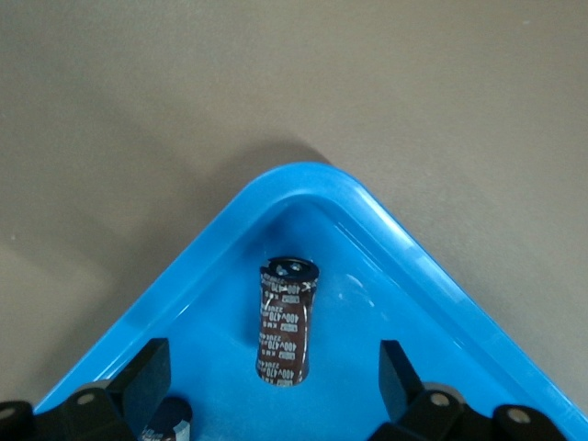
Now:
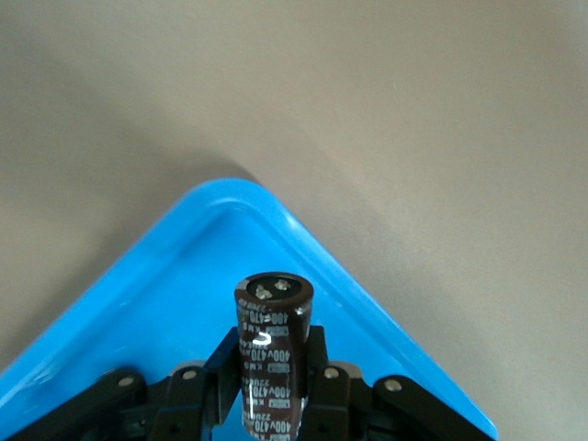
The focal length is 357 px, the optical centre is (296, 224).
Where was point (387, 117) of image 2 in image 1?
[510, 72]
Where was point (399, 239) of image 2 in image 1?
[515, 236]
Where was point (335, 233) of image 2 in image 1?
[433, 231]
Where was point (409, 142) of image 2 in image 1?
[538, 107]
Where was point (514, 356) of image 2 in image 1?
out of view
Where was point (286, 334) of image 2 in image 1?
moved
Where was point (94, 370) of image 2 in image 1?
hidden
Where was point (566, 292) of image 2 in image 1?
out of view
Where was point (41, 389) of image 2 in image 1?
hidden
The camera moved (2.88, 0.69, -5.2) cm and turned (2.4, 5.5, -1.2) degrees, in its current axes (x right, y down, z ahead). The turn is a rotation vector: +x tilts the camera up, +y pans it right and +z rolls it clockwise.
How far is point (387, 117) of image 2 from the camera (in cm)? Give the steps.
Match in image 1: (510, 72)
Lens distortion: small
Without the rotation = (510, 72) rotated by (-2.4, -5.5, 1.2) degrees = (466, 100)
Disparity in x = 466 - 387 = 79 px
Pixels from centre = 466 - 296 = 170 px
Depth = (focal length · move right - pixels from centre · move ahead) / disparity = (357 · 2.88 - 170 · (-5.2)) / 79 = (1028.16 - (-884)) / 79 = 1912.16 / 79 = 24.2 cm
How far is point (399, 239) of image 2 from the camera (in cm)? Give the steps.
Match in image 1: (515, 236)
Lens distortion: small
Without the rotation = (515, 236) rotated by (-2.4, -5.5, 1.2) degrees = (470, 254)
Disparity in x = 470 - 399 = 71 px
Pixels from centre = 470 - 296 = 174 px
Depth = (focal length · move right - pixels from centre · move ahead) / disparity = (357 · 2.88 - 174 · (-5.2)) / 71 = (1028.16 - (-904.8)) / 71 = 1932.96 / 71 = 27.2 cm
